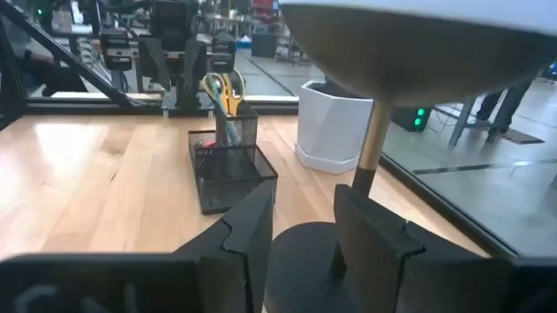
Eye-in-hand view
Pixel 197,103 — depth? It's roughly 71.8 cm from the lens.
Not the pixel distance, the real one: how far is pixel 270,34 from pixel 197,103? Roughly 409.4 cm in a straight line.
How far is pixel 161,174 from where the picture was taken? I'd estimate 47.1 cm.
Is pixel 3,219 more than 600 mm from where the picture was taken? no
